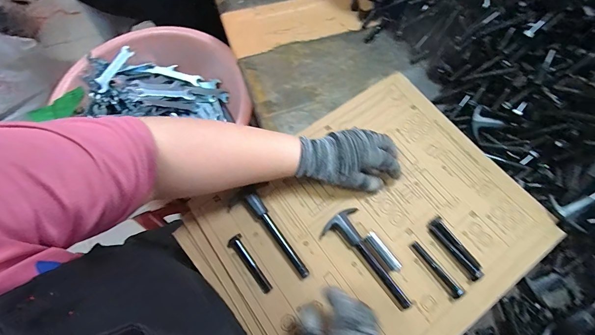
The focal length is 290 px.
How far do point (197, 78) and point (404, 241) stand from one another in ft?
1.851

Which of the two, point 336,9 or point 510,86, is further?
point 336,9

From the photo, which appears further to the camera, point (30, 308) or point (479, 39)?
point (479, 39)

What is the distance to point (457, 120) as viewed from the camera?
45.8 cm

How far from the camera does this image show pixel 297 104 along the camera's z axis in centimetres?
46.3

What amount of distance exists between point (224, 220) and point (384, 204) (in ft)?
0.690

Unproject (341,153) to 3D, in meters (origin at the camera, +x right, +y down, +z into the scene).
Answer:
(0.052, -0.017, 0.343)

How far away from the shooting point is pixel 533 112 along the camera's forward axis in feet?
1.349

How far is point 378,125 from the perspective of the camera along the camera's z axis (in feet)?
1.428

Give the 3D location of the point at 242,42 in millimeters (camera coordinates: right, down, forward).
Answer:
(-95, -214, 498)

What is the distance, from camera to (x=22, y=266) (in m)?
0.150

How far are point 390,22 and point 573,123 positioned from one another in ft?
1.065

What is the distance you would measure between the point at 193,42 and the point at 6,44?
89.6 centimetres

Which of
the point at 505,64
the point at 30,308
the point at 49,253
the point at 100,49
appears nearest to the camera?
the point at 30,308

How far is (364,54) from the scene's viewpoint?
50.9 centimetres

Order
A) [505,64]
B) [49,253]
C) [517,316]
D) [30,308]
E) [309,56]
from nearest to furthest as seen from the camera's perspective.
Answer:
1. [30,308]
2. [49,253]
3. [517,316]
4. [505,64]
5. [309,56]

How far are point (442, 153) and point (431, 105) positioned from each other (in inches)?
3.25

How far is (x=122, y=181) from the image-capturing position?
23.7 centimetres

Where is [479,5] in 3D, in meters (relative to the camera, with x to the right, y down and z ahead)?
(0.277, -0.247, 0.441)

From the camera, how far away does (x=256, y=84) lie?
1.542 feet

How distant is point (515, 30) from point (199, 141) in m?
0.458

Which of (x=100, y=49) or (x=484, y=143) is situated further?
(x=100, y=49)

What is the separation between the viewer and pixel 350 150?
344mm
